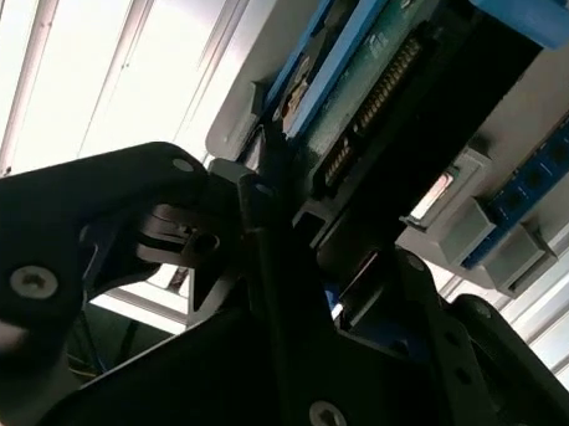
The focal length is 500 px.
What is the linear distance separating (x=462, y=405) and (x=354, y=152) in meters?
0.056

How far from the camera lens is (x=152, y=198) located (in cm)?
9.7

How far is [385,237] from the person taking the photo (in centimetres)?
11.7

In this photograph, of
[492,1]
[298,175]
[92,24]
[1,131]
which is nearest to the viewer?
[492,1]

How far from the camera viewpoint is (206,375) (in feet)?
0.233

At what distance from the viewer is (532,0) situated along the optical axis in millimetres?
87

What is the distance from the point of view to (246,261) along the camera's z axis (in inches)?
3.72

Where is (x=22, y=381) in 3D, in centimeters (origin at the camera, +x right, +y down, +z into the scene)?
(-3.5, 2.2, 6.4)

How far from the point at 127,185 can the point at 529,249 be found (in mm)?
251

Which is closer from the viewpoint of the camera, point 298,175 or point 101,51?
point 298,175

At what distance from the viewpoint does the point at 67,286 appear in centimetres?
7.0

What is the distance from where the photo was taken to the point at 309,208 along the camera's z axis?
116mm

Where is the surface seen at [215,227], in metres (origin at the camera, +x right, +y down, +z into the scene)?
(-0.015, 0.003, 0.109)

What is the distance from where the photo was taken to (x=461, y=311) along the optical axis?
11.6 centimetres

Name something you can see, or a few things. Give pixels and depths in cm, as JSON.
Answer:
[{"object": "disk", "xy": [403, 75], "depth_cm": 10.3}]

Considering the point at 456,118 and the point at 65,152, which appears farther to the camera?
the point at 65,152
